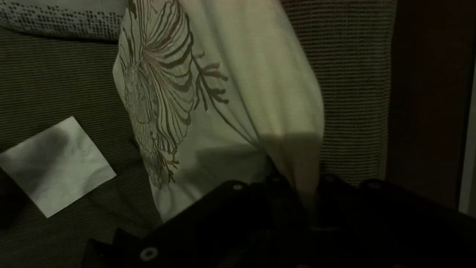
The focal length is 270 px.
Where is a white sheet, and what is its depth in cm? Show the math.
Pixel: (59, 167)
Edges: (35, 134), (76, 200)
Apparent span = sqrt((76 - 35)**2 + (200 - 134)**2) = 78 px
True span ~ 17.1 cm
Distance = focal length * true span / apparent span = 270 * 17.1 / 78 = 59.2 cm
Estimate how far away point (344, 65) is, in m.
0.376
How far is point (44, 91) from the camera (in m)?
0.581
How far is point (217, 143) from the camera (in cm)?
20.9
